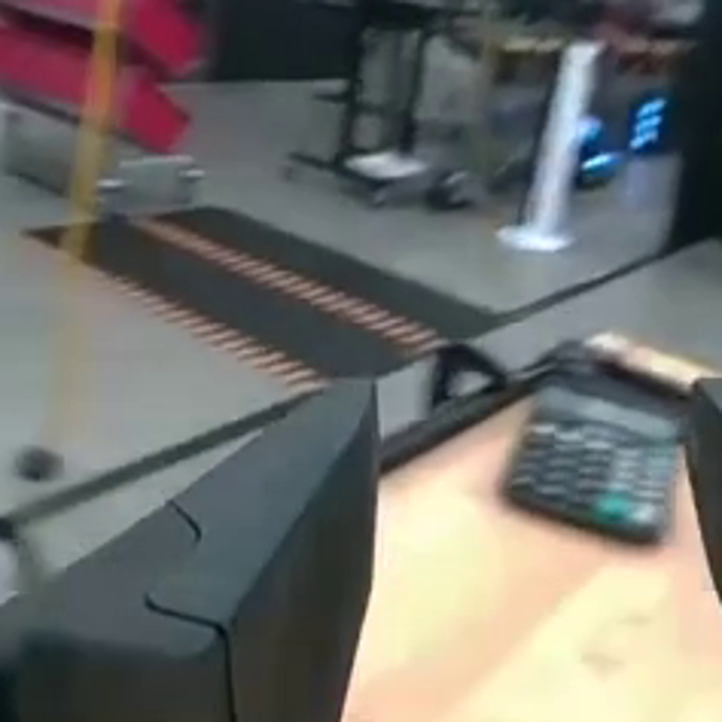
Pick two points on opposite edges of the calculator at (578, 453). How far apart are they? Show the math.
Real size ≈ 11.4 cm
Edge pixels: (521, 436), (672, 483)
Size in pixels = sqrt((672 - 521)^2 + (483 - 436)^2) = 158 px
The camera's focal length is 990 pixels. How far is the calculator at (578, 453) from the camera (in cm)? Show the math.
Depth = focal length * real size / size in pixels = 990 * 11.4 / 158 = 71.4 cm
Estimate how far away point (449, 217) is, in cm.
493.2
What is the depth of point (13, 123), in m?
4.684
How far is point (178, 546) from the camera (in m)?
0.067
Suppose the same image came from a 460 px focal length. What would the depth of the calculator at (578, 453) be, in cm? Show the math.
Depth = focal length * real size / size in pixels = 460 * 11.4 / 158 = 33.2 cm
